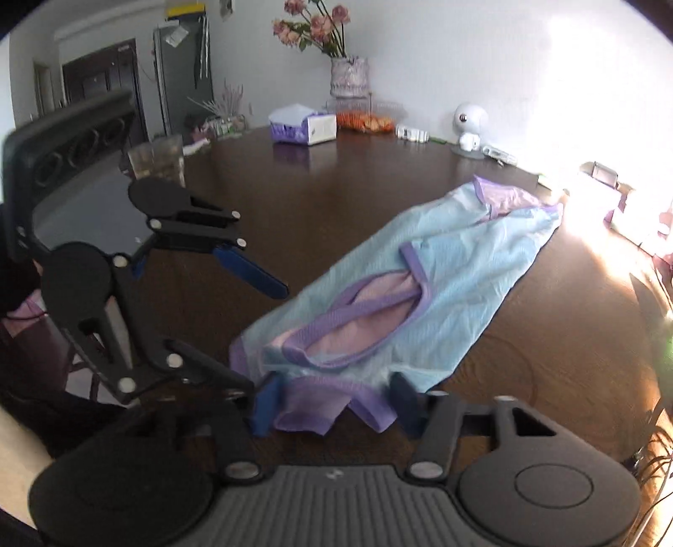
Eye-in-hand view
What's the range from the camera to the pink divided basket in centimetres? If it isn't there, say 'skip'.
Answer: skip
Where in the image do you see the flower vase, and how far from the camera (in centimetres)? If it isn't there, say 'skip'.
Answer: <349, 76>, 81cm
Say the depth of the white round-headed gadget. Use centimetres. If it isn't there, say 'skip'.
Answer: 56
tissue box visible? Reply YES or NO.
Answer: YES
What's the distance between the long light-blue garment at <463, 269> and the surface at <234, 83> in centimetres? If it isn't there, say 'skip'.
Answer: 259
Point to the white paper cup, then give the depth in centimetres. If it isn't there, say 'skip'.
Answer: skip
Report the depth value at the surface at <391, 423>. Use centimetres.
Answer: 17
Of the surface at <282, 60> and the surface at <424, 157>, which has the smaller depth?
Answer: surface at <424, 157>
